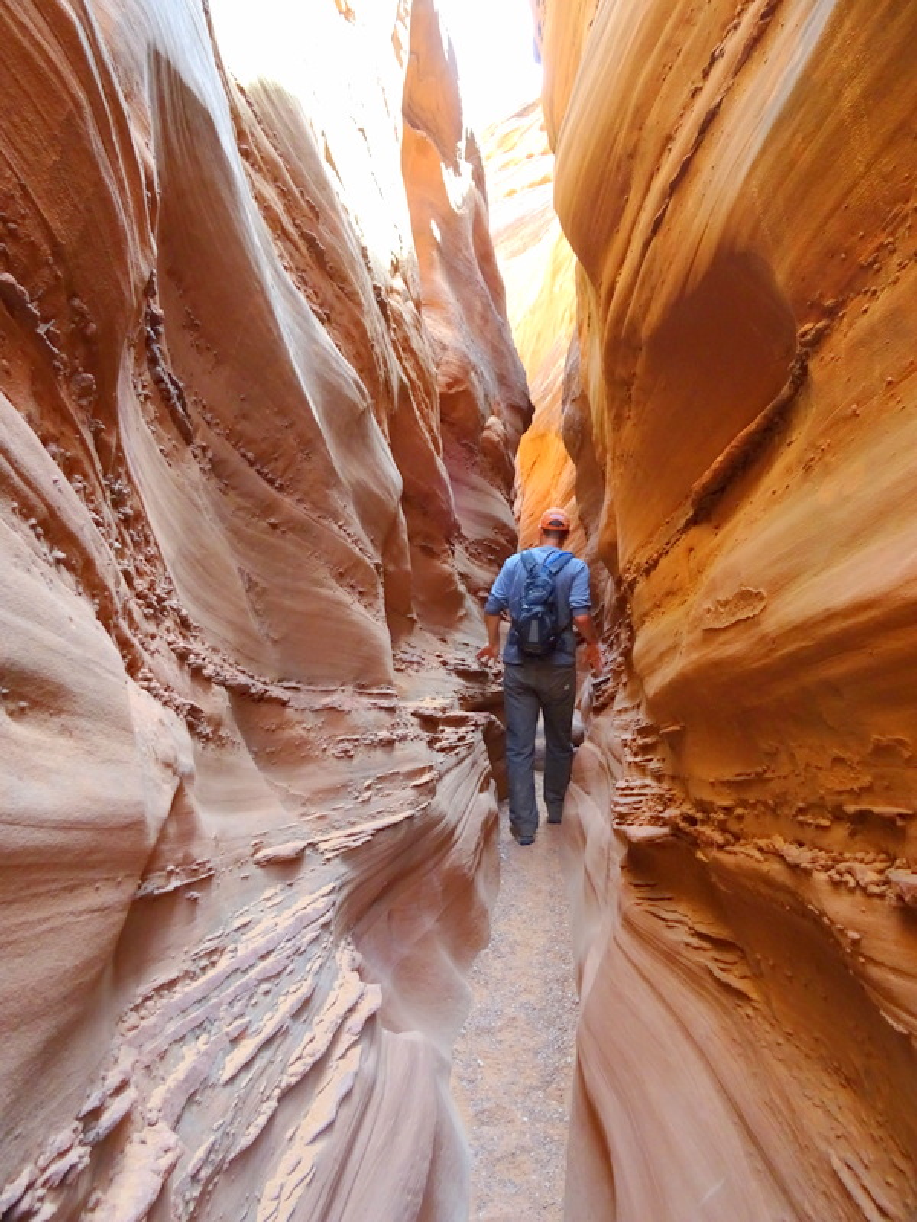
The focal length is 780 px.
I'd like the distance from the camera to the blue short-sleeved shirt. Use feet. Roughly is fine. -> 14 ft
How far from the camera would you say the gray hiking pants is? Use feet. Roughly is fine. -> 14 ft
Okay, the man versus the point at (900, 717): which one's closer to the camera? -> the point at (900, 717)
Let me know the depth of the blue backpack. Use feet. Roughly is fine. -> 13 ft
